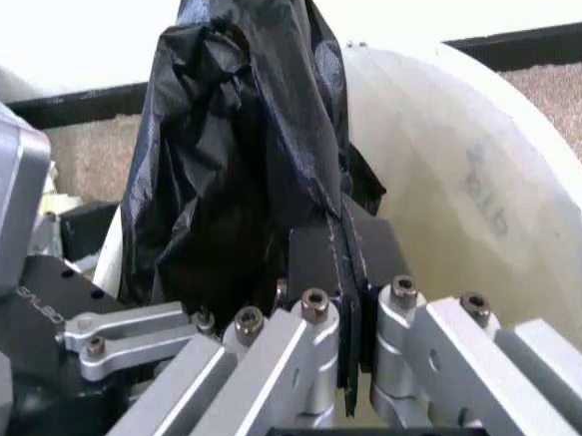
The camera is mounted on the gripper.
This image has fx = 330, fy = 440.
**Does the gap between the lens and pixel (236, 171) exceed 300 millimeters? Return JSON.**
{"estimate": false}

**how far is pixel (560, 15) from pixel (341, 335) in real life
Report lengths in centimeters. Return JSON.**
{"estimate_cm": 50.9}

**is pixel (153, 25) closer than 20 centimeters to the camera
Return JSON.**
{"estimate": false}

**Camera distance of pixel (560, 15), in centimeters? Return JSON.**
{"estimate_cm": 41.0}

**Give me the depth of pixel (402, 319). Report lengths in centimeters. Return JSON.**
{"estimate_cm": 8.8}

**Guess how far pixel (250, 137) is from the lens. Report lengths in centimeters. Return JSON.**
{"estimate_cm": 15.6}

